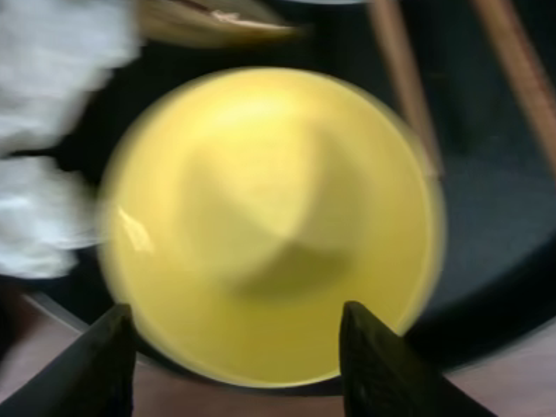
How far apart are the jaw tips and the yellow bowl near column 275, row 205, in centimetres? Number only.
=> 11.5
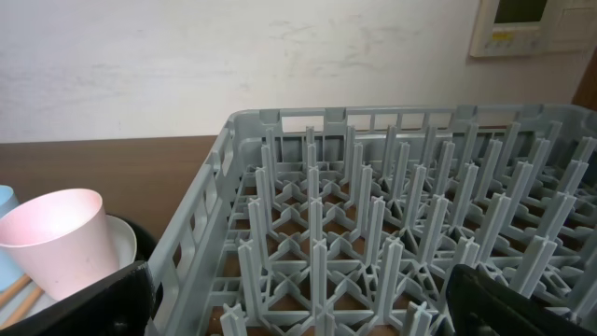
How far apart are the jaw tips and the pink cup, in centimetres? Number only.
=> 24.4
